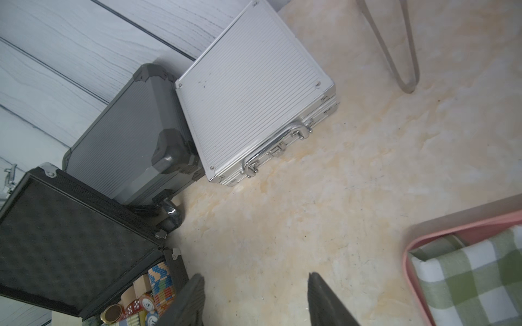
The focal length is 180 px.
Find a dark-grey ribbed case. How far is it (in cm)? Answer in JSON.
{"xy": [127, 141], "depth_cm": 31.4}
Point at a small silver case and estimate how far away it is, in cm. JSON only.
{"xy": [248, 93], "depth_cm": 26.9}
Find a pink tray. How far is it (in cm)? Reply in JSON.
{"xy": [406, 254], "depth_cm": 19.7}
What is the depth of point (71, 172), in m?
0.387
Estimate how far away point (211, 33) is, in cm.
34.5
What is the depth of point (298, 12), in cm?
31.4
